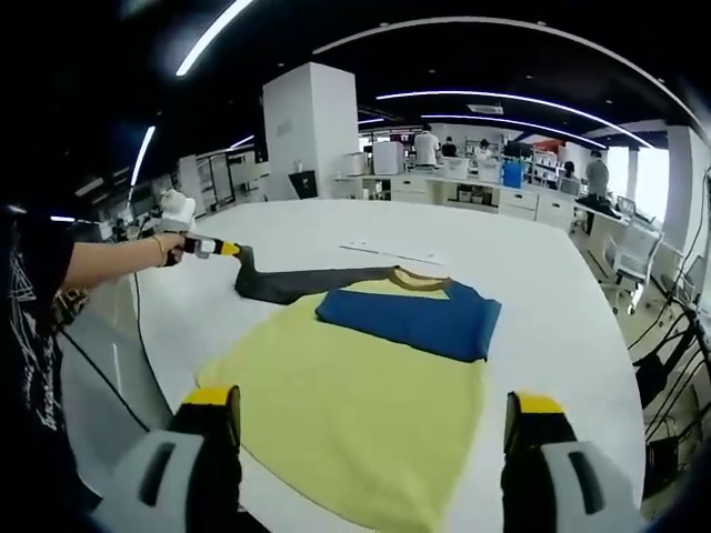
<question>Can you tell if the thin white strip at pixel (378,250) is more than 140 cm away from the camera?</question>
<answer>No</answer>
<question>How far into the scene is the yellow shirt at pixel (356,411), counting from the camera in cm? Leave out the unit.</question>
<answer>23.8</answer>
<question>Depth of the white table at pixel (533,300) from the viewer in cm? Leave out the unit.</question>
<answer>38.1</answer>
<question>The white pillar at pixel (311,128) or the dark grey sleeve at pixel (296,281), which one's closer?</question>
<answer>dark grey sleeve</answer>
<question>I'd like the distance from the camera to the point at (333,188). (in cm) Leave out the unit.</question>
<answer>292.1</answer>
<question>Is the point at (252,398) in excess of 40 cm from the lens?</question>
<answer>No</answer>
